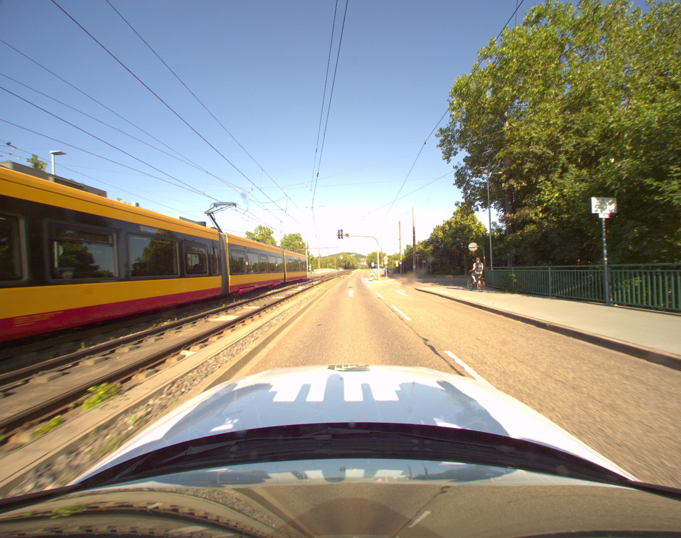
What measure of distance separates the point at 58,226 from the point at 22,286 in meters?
1.40

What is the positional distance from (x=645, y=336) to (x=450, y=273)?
4280 cm

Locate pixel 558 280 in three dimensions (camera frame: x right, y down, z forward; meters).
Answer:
(10.81, 0.66, 12.93)

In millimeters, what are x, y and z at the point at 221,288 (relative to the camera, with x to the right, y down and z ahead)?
(-5704, 939, 11761)

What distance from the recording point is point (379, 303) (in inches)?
445

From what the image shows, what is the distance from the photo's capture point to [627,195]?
27.2ft

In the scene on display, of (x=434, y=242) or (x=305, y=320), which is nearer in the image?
(x=305, y=320)

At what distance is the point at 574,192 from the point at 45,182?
719 inches

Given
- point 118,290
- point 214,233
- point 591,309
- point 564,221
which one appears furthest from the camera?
point 564,221

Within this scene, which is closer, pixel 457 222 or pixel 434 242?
pixel 457 222

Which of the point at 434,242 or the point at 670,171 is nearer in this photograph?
the point at 670,171

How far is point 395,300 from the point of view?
11851 millimetres

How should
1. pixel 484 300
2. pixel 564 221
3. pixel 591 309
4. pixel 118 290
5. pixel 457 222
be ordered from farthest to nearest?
pixel 457 222 → pixel 564 221 → pixel 484 300 → pixel 591 309 → pixel 118 290

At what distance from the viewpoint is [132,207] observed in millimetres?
7117

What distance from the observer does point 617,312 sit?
6963mm

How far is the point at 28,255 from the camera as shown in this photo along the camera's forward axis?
4906 millimetres

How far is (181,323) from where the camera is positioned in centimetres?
718

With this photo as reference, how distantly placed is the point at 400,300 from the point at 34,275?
11029 millimetres

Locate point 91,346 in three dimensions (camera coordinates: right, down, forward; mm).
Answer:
(-5864, 1796, 5877)

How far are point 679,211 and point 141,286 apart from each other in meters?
14.8

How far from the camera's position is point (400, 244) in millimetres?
56174

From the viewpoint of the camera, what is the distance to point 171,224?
868 centimetres

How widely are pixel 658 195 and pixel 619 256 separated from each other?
2.20 metres
